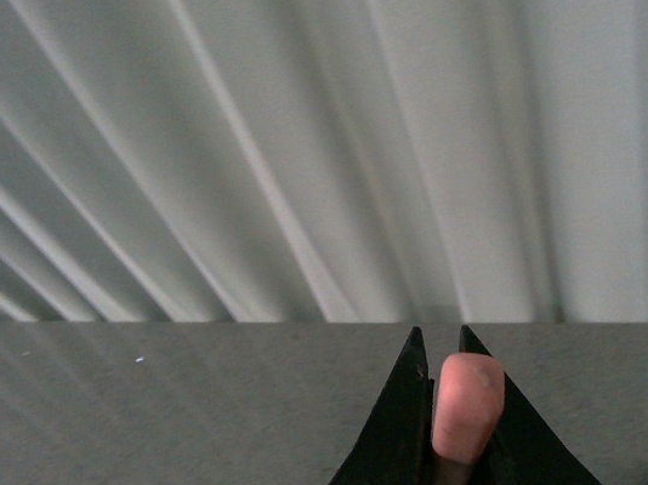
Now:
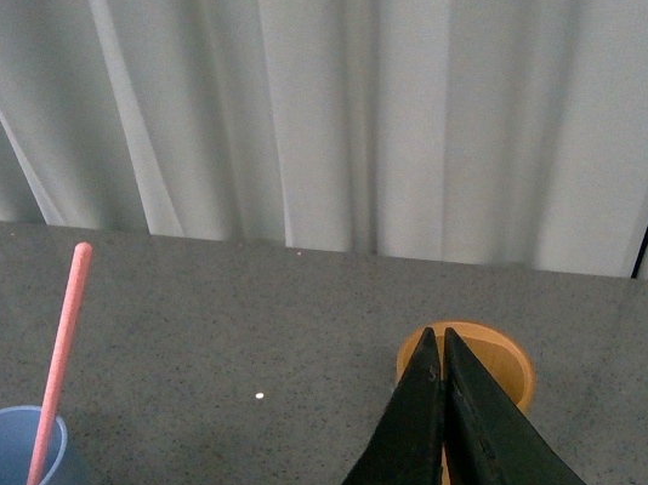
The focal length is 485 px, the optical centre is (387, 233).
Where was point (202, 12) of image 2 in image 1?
[339, 115]
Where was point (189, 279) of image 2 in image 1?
[376, 376]
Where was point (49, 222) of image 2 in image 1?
[239, 318]
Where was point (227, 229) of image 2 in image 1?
[400, 310]
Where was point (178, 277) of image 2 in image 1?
[365, 374]
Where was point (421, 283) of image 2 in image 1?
[630, 359]
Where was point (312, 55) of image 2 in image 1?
[467, 144]
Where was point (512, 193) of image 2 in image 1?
out of view
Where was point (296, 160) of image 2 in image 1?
[464, 246]
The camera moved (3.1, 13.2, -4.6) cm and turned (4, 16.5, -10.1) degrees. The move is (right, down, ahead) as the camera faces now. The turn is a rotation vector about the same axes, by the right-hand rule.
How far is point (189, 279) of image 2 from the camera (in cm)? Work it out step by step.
Same point in image 1: (376, 376)
Lens distortion: small
Without the rotation = (376, 376) rotated by (-4, -16.5, 10.1) degrees = (199, 406)
Parallax in y = 406 - 279 = 127 px
Pixels from centre = 406 - 233 = 173 px
Depth = (focal length * move down - pixels from centre * move ahead) / parallax = (485 * 13.2 - 173 * (-4.6)) / 127 = (6402 - (-795.8)) / 127 = 7197.8 / 127 = 56.7 cm
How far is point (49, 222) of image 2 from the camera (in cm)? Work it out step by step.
Same point in image 1: (239, 318)
Lens distortion: small
Without the rotation = (239, 318) rotated by (-4, -16.5, 10.1) degrees = (44, 323)
Parallax in y = 323 - 222 = 101 px
Pixels from centre = 323 - 233 = 90 px
Depth = (focal length * move down - pixels from centre * move ahead) / parallax = (485 * 13.2 - 90 * (-4.6)) / 101 = (6402 - (-414)) / 101 = 6816 / 101 = 67.5 cm
